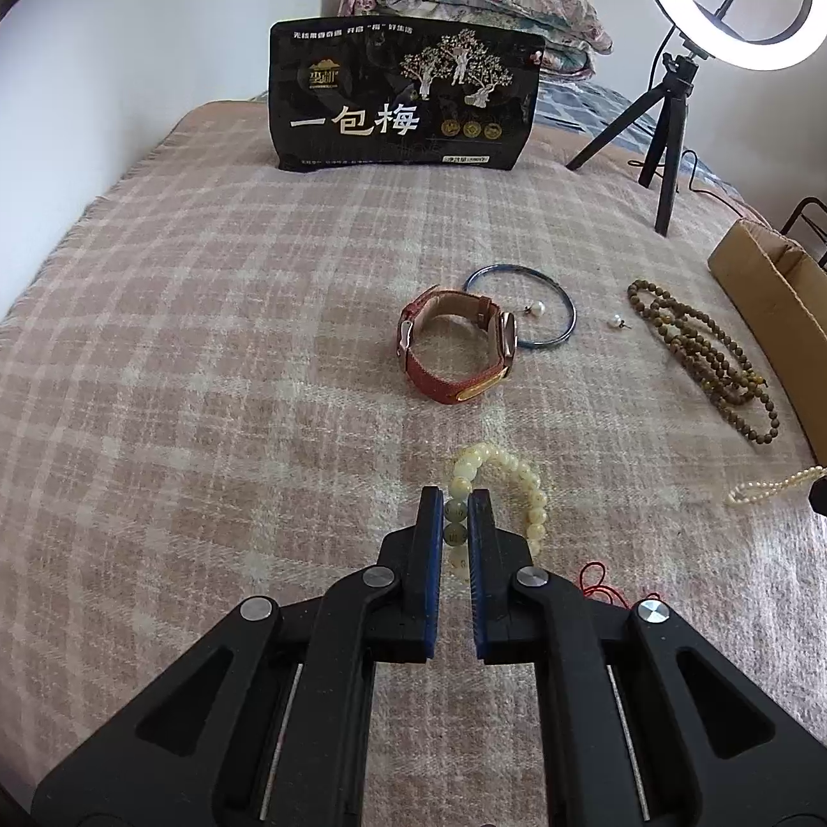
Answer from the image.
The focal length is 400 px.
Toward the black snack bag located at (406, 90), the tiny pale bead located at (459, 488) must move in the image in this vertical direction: up.
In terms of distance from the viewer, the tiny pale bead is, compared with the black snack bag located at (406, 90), closer.
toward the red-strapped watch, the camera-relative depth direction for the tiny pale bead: farther
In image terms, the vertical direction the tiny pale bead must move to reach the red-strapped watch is up.
